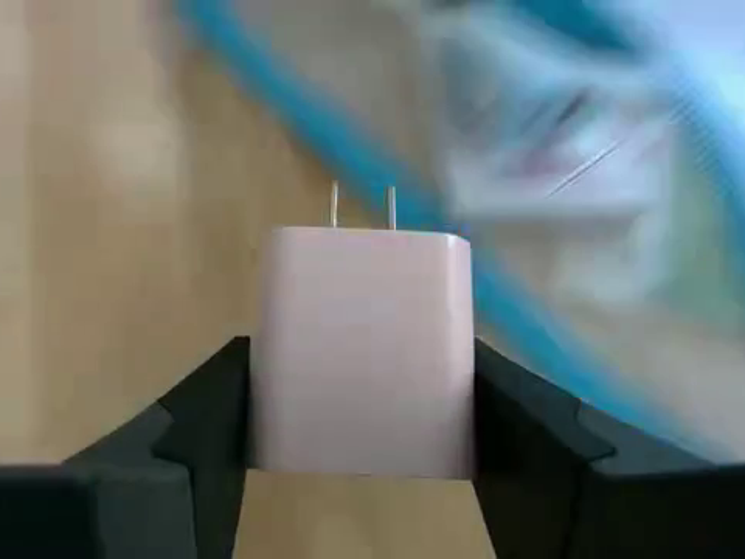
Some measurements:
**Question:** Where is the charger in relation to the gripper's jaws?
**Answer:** The charger is held between the two black jaws.

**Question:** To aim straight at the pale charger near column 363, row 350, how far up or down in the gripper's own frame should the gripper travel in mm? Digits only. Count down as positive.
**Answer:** -15

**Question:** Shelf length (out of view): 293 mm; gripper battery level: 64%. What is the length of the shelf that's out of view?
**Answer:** 293 mm

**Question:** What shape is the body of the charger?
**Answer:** A square with rounded corners

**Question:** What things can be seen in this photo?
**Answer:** A pale plug-in charger held by a black gripper, a blurry blue strip, a blurry clear and white item, and a light brown surface.

